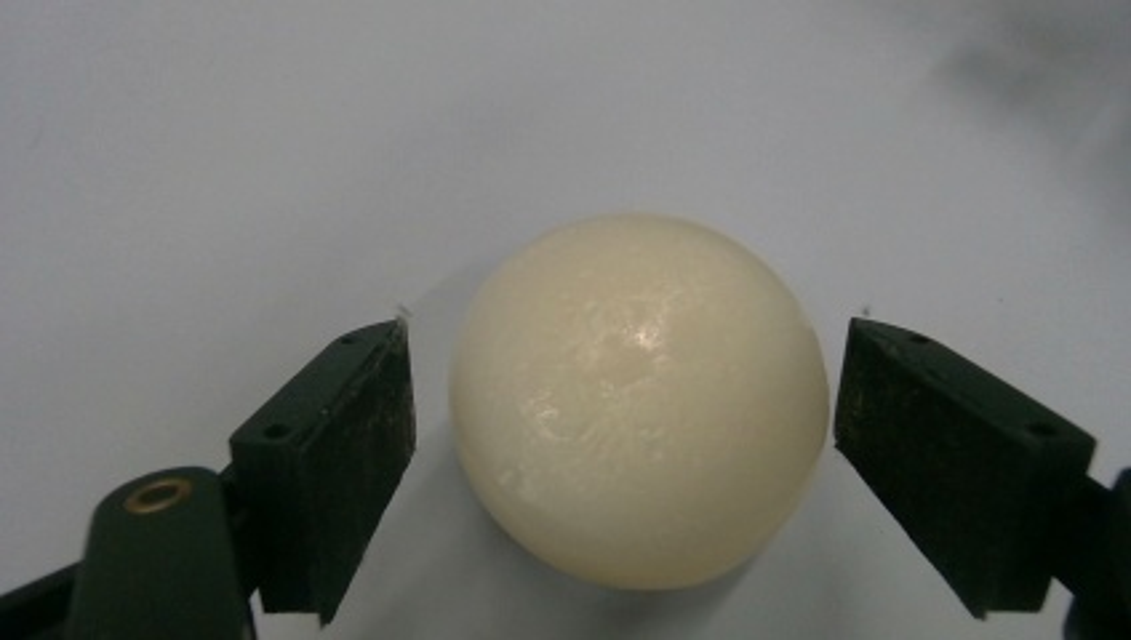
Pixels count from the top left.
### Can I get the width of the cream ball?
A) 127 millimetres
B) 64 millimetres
B)

